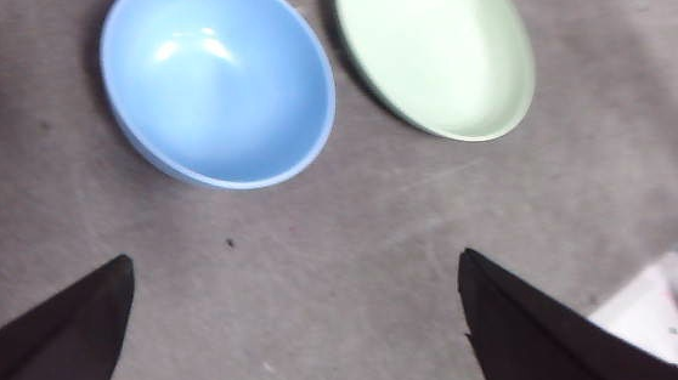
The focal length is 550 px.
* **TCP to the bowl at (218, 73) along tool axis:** 24.9 centimeters.
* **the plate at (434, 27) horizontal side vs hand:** Right.
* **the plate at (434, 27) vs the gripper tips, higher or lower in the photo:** Higher.
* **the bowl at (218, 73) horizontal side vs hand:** Left.
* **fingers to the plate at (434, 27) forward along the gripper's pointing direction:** 38.8 centimeters.
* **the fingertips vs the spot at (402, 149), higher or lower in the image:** Lower.
